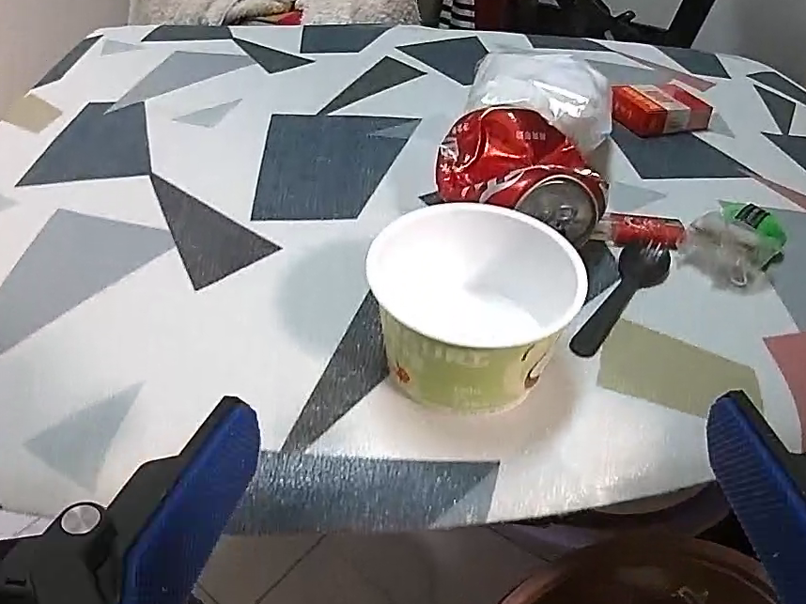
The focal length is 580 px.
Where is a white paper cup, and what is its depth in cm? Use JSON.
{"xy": [479, 306], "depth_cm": 27.4}
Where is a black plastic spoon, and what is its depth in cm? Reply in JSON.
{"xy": [620, 297], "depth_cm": 29.8}
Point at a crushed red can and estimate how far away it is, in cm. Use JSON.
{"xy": [526, 175], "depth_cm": 28.6}
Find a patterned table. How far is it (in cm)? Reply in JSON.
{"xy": [108, 212], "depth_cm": 30.3}
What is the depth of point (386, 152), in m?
0.40
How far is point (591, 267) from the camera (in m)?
0.32
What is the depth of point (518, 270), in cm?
26.3
